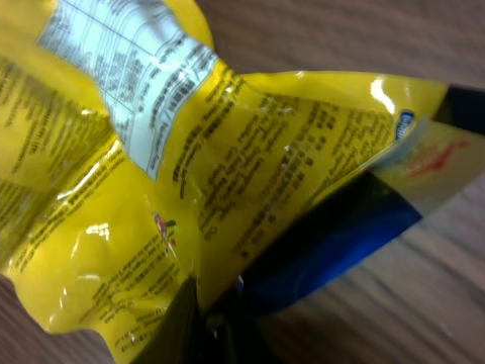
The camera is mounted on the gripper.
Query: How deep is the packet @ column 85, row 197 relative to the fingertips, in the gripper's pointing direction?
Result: 2.4 centimetres
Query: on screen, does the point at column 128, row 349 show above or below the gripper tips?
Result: Below
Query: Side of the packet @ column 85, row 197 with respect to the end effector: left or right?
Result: Left
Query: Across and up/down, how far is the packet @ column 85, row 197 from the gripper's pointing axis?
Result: Left by 4.1 centimetres and up by 2.1 centimetres
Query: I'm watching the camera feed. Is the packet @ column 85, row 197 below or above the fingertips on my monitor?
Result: Above
